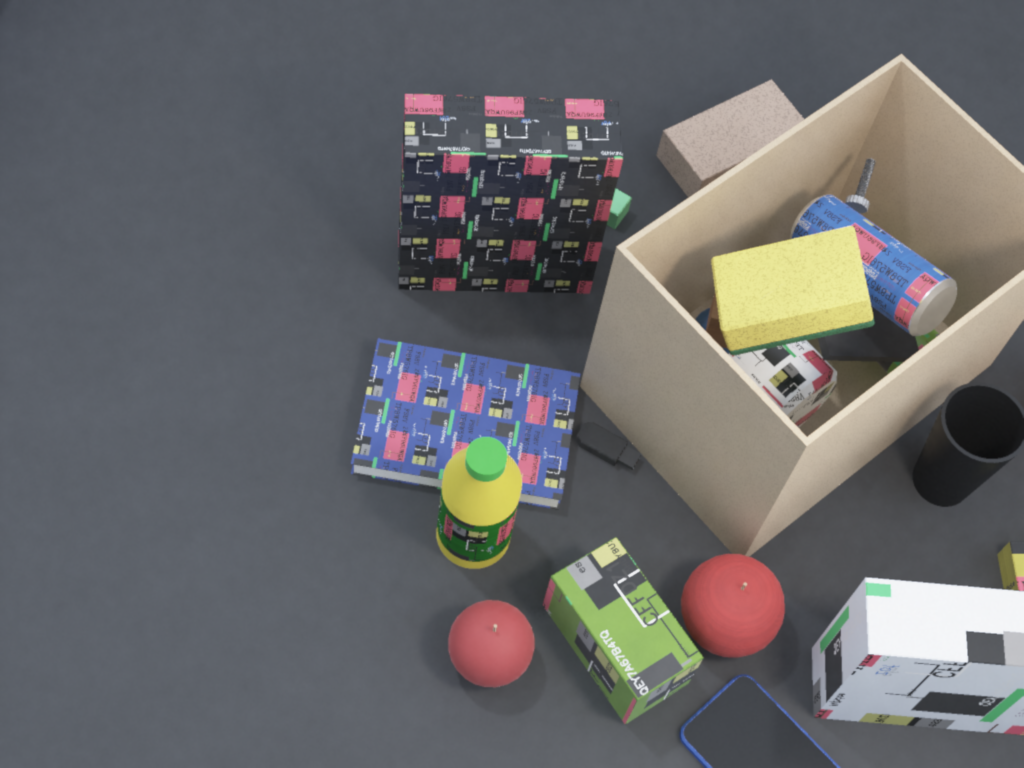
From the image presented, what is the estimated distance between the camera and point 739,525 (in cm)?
130.7

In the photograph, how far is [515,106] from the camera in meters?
1.284

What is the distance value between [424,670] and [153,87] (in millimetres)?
595

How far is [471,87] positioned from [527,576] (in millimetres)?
479

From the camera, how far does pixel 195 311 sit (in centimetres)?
140.7

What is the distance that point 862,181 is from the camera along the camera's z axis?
1357 millimetres

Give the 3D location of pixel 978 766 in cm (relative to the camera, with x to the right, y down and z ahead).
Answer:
(35.7, 29.3, 128.3)

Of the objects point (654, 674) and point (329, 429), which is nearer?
point (654, 674)

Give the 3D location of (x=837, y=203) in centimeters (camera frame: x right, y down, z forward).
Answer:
(26.0, -14.4, 133.7)

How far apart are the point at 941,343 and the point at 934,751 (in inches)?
12.70

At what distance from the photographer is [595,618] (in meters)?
1.242

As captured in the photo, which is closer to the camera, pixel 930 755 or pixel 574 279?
pixel 930 755

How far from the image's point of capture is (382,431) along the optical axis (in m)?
1.348

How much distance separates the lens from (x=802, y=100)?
61.60 inches

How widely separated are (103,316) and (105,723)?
348 millimetres

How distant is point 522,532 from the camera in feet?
4.395
